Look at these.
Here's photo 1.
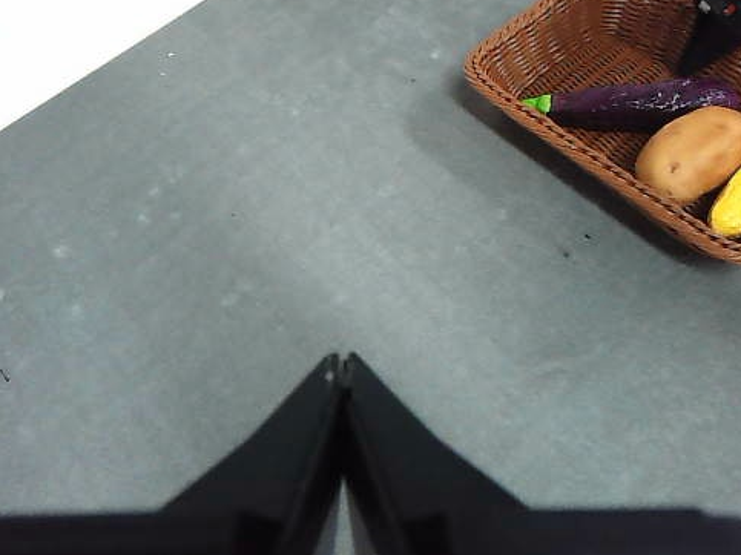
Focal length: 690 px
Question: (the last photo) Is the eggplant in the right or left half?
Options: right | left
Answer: right

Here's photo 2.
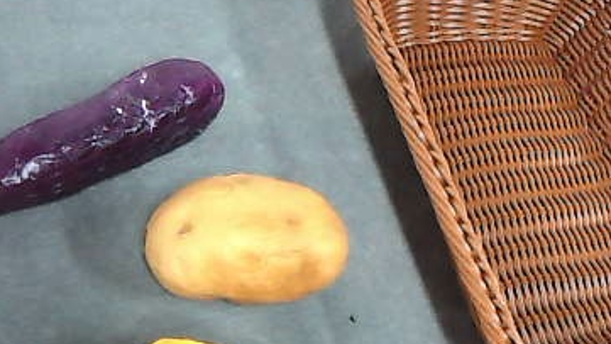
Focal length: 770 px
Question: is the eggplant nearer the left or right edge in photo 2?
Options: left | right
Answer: left

